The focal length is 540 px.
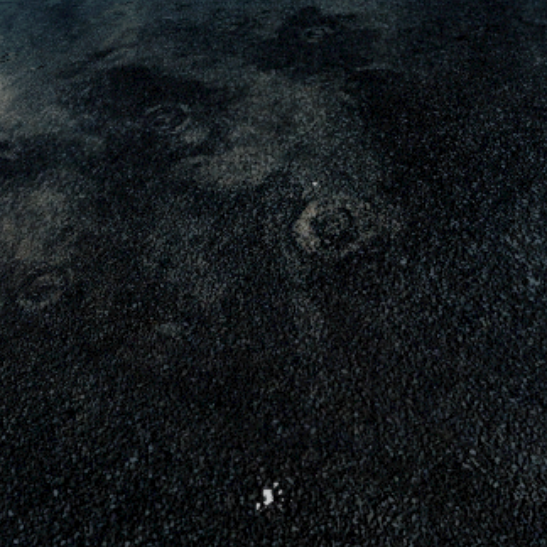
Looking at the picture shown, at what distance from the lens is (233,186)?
196 centimetres

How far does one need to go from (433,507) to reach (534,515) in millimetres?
192

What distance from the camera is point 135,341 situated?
1589 millimetres

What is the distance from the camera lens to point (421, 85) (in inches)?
87.6

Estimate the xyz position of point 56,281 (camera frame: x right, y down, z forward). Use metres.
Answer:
(-0.71, 0.01, 1.78)

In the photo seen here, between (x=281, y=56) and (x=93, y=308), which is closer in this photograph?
(x=93, y=308)

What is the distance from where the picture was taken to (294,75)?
7.93 feet

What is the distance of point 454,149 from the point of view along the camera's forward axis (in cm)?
194

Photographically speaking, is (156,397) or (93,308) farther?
(93,308)

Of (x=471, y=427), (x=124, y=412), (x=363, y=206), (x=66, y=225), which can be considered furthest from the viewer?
(x=66, y=225)

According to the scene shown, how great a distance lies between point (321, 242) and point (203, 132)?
0.82 m

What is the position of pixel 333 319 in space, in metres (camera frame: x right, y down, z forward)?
(0.16, 0.11, 1.55)

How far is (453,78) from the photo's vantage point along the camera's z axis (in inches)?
87.7

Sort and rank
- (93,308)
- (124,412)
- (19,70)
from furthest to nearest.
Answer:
(19,70)
(93,308)
(124,412)

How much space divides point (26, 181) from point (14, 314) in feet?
2.30

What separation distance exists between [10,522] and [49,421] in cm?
23

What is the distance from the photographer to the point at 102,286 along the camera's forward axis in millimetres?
1739

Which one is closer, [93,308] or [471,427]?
[471,427]

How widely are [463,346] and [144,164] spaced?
1.35 meters

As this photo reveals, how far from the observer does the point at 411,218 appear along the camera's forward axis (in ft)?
5.75

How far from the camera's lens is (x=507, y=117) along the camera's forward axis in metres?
2.01

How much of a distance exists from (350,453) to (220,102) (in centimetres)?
161

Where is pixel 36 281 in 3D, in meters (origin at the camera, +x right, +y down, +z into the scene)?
(-0.79, 0.01, 1.79)
